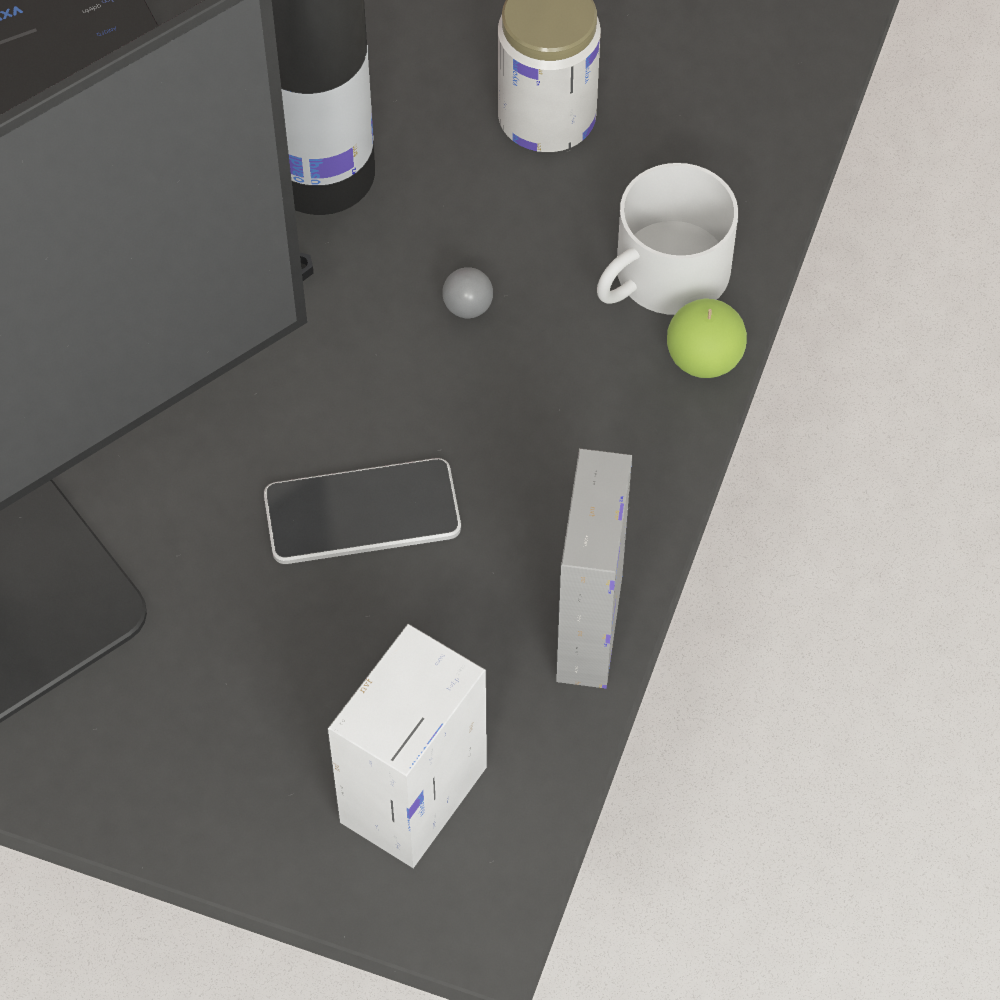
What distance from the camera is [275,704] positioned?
195.9 cm

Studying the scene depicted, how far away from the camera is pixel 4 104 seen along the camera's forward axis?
7.124 feet

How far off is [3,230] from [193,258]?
0.185 m

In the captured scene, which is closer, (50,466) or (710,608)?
(50,466)

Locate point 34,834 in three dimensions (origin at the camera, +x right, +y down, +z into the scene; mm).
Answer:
(-329, 237, 1908)

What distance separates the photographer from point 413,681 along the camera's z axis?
179.2 cm

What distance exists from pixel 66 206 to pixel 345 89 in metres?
0.417

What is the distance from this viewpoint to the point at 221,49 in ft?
5.491

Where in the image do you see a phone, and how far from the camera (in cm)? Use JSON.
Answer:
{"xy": [361, 510], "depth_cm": 203.1}

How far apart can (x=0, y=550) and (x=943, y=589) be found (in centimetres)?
121.6

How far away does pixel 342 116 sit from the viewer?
2.079 metres

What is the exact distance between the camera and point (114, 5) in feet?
7.293

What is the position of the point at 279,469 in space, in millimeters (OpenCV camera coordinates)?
(-168, -23, 2058)

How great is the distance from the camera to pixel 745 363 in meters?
2.106

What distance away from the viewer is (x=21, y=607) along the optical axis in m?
1.987

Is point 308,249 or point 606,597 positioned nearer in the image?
point 606,597

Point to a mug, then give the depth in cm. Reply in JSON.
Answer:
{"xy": [673, 239], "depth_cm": 216.1}

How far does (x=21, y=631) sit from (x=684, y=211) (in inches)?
24.50

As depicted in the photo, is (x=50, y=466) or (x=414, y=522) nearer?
(x=50, y=466)
